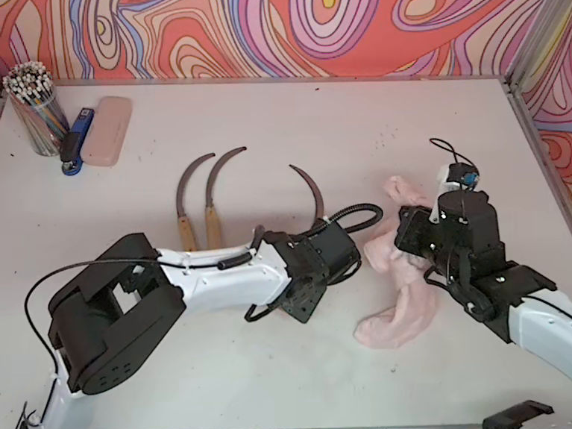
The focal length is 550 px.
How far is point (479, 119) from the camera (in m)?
1.161
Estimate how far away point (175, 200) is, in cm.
102.7
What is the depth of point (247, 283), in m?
0.584
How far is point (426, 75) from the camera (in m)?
1.268
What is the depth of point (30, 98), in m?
0.974
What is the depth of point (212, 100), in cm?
119.4
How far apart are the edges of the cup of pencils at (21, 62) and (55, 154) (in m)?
0.195
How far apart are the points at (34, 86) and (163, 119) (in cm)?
28.5
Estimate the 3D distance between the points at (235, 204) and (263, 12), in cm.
40.6
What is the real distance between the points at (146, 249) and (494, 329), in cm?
40.8
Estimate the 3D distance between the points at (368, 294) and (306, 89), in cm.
49.3
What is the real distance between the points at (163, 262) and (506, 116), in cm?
93.8
